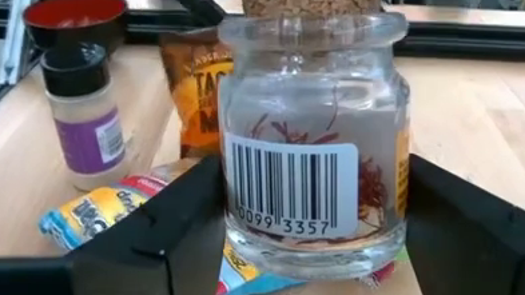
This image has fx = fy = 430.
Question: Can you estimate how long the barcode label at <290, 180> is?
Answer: 2.6 centimeters

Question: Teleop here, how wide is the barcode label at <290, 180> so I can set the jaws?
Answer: 1.8 centimeters

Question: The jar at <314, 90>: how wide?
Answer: 3.7 centimeters

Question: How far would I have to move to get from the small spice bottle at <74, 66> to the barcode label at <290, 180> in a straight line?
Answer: 25.2 centimeters

